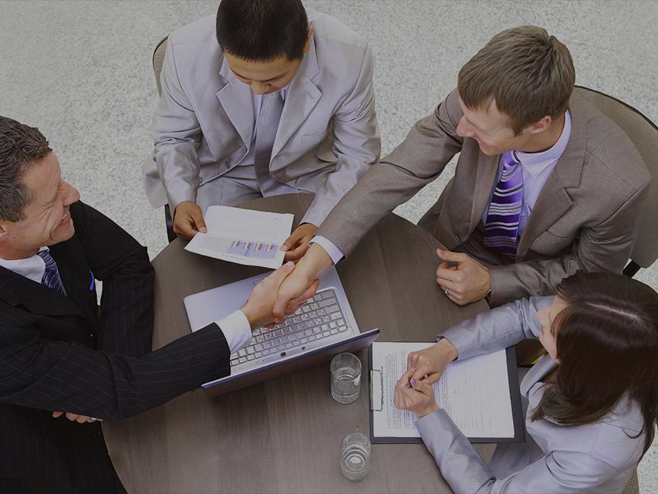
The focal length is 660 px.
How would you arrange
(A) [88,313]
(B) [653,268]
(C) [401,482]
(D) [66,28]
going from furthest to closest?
(D) [66,28], (B) [653,268], (A) [88,313], (C) [401,482]

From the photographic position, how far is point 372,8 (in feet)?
11.5

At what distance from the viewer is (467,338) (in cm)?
162

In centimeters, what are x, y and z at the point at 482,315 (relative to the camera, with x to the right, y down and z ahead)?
(39, 17, 167)

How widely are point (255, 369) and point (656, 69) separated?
2863 millimetres

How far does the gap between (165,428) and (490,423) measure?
2.49 feet

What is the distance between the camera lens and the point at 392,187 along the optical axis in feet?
6.15

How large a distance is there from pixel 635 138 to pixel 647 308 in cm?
78

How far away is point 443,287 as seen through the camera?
1.76m

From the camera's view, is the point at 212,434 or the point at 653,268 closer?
the point at 212,434

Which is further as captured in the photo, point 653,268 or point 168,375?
point 653,268

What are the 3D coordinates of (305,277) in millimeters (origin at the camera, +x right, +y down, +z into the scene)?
(-61, 78, 1682)

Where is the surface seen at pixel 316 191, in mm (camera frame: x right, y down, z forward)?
(-41, -184, 2200)

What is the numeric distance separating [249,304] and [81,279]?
0.49 metres

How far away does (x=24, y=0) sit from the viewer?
138 inches

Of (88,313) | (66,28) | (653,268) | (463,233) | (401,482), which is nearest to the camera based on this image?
(401,482)

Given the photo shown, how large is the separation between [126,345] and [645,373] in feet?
3.91

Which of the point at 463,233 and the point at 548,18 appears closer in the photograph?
the point at 463,233

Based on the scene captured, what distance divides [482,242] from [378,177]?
481mm

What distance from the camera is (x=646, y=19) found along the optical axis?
3.48m

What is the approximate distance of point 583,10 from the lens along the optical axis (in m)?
3.53

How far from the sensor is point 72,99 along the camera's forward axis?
3.19 m

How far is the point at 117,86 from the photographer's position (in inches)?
128
